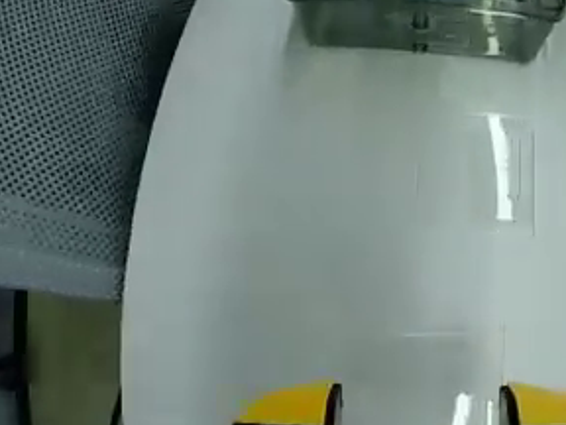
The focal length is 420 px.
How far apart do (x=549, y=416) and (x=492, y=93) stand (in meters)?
0.14

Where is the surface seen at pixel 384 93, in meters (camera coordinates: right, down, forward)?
(0.045, -0.055, 0.181)

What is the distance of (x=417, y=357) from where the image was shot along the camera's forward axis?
15.5cm

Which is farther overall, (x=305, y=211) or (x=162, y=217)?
(x=162, y=217)

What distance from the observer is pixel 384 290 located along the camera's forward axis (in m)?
0.16

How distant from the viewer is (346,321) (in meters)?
0.17

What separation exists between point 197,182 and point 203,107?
0.129 ft

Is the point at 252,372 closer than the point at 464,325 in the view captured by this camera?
No

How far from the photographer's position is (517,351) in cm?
14.3

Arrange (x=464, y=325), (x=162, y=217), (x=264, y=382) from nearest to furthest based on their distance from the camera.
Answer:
(x=464, y=325) → (x=264, y=382) → (x=162, y=217)

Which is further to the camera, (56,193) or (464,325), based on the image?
(56,193)

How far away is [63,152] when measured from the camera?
197 mm

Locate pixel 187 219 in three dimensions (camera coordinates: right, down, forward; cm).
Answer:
(-4.7, 0.3, 19.8)

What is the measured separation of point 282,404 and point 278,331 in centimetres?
7.8

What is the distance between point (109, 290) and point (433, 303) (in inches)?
6.30

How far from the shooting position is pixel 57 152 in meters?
0.20

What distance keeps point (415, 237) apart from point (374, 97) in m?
0.07

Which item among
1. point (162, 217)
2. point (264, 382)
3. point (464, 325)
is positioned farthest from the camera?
point (162, 217)

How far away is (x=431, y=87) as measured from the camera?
17.5 cm

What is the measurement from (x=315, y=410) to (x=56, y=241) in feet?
0.52

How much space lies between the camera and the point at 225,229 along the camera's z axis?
191 mm

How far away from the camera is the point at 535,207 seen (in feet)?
0.49

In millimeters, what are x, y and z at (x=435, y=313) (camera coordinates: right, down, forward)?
(60, 42, 156)
